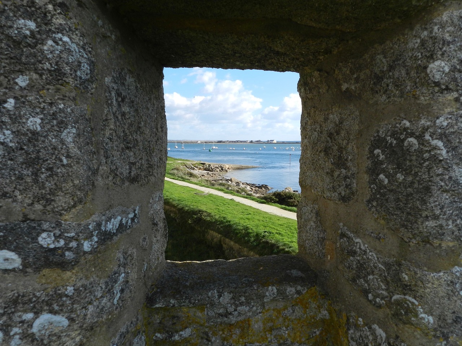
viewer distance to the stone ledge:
1.02 metres.
